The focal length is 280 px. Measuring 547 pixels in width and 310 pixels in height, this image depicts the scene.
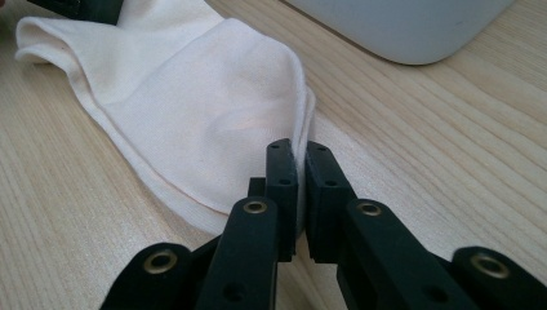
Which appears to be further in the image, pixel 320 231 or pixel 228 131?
pixel 228 131

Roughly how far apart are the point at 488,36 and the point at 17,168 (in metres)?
0.240

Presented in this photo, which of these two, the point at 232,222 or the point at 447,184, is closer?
the point at 232,222

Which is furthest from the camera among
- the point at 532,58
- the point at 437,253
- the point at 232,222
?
the point at 532,58

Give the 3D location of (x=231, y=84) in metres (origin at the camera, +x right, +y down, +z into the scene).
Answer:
(-0.018, -0.031, 0.124)

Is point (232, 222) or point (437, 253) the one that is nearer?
point (232, 222)

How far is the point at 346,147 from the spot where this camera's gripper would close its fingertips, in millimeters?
26

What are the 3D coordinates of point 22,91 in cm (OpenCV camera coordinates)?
(-13.2, -3.4, 14.7)

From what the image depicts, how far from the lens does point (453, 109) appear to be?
0.127m

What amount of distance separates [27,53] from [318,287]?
17.3 centimetres

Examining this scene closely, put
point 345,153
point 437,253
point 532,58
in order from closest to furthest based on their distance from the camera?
point 437,253, point 345,153, point 532,58

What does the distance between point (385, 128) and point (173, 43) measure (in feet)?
0.391

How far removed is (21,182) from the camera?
120 mm

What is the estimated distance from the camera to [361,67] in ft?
0.468

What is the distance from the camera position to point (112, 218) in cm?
11.1

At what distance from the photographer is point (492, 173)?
0.111 m

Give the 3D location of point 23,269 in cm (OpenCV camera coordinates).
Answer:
(-9.2, 4.2, 10.3)

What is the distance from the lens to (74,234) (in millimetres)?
108

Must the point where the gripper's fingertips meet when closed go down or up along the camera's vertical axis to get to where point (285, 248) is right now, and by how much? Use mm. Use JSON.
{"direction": "down", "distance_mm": 18}

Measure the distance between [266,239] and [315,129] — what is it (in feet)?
0.233

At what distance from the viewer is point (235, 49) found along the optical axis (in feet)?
0.439

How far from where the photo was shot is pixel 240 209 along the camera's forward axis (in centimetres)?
6.7

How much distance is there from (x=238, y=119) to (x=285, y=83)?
24 mm

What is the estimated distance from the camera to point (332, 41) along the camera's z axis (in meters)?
0.153

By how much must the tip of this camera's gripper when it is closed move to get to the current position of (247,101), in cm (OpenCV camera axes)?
(-2.0, -2.9, 0.6)

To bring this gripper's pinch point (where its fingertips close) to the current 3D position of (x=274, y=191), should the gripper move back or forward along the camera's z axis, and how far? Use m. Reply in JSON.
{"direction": "back", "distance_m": 0.040}

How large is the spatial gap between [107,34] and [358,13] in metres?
0.130
